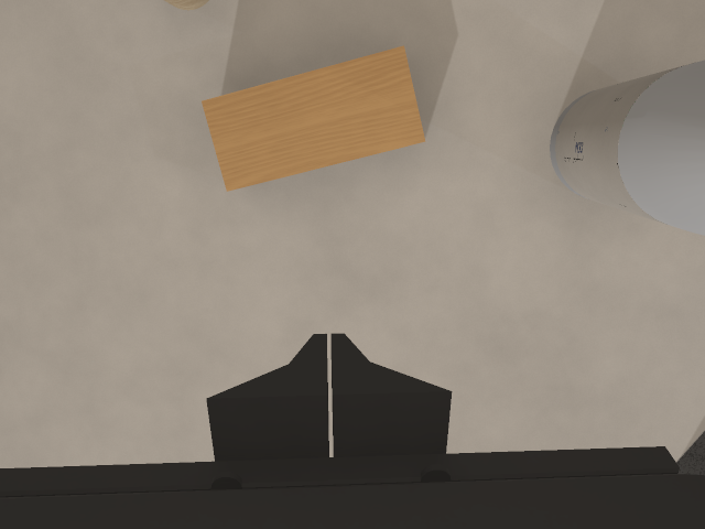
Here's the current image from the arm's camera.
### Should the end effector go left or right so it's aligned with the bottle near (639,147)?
Right.

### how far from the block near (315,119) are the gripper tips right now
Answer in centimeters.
Roughly 22.7 cm.

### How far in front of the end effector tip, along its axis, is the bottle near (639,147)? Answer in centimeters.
Roughly 9.7 cm.

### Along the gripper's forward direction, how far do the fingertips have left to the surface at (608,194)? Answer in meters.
Roughly 0.143 m.

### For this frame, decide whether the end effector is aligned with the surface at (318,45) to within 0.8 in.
No.

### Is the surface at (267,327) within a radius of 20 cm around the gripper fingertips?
No.

